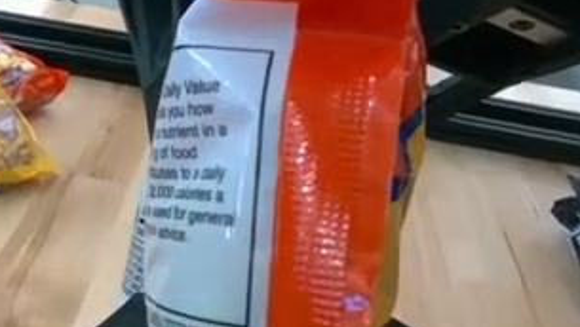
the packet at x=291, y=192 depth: 0.076 meters
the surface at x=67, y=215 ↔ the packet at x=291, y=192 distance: 0.332 meters
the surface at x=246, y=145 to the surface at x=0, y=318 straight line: 0.273 meters
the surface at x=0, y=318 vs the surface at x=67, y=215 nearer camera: The surface at x=0, y=318
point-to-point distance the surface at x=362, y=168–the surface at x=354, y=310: 0.017 meters
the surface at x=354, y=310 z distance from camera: 0.073 meters
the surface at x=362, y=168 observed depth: 0.076 meters
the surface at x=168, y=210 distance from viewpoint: 0.081 meters
